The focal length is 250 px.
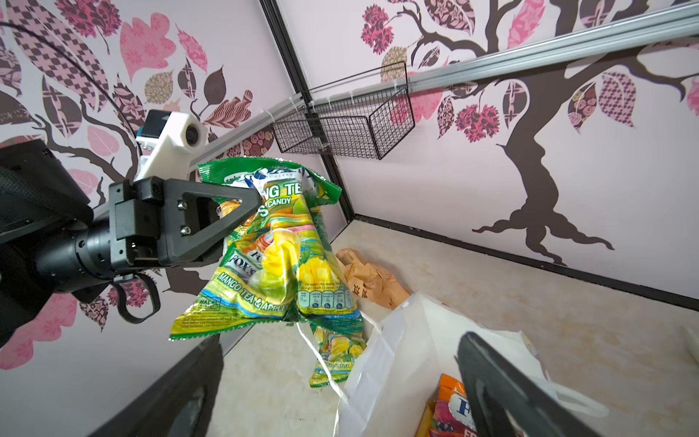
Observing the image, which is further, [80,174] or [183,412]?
[80,174]

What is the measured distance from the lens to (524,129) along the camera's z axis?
470mm

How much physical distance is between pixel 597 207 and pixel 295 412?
2.286 ft

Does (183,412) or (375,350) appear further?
(375,350)

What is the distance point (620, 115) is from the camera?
37.9 cm

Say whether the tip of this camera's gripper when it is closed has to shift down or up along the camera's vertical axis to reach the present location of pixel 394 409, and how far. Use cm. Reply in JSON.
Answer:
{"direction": "down", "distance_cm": 19.9}

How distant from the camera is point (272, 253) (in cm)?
19.4

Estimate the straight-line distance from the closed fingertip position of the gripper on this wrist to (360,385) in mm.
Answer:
219

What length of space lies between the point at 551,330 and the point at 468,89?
45.6 centimetres

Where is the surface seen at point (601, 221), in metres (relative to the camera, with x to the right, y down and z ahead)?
(0.504, 0.025, 0.470)

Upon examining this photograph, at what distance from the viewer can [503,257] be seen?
616 millimetres

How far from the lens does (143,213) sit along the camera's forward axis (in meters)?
0.191

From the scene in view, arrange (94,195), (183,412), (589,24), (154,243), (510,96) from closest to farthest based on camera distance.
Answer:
1. (183,412)
2. (154,243)
3. (589,24)
4. (510,96)
5. (94,195)

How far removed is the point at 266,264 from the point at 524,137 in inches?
21.08

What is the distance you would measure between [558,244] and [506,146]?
9.53 inches

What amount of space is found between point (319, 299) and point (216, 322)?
69 mm

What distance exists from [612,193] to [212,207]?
64.7 cm

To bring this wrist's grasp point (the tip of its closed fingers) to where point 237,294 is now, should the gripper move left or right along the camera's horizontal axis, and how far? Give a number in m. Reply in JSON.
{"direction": "left", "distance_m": 0.069}

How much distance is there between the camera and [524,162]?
1.651ft

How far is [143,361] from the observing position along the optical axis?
23.78 inches

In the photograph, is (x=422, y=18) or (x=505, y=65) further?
(x=422, y=18)

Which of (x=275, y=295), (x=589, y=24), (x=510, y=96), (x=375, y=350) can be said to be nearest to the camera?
(x=275, y=295)

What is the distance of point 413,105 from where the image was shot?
0.589 meters

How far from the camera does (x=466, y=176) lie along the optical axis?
0.600 metres

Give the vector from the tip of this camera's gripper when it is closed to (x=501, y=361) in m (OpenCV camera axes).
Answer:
(0.050, -0.006, -0.020)

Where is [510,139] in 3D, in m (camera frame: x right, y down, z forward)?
(0.347, -0.129, 0.496)

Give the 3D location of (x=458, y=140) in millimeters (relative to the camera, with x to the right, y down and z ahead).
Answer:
(275, -144, 565)
